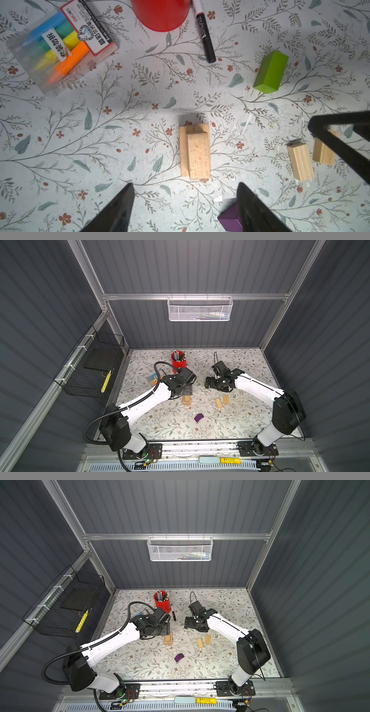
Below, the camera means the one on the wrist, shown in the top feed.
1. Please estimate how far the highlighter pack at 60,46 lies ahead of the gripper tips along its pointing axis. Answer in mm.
175
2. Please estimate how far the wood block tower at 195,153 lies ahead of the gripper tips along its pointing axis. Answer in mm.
80
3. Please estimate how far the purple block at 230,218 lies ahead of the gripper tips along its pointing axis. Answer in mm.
62
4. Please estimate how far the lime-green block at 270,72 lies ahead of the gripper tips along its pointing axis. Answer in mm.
169
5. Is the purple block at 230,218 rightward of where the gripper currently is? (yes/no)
Yes
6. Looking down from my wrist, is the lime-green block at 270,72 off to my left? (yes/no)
No
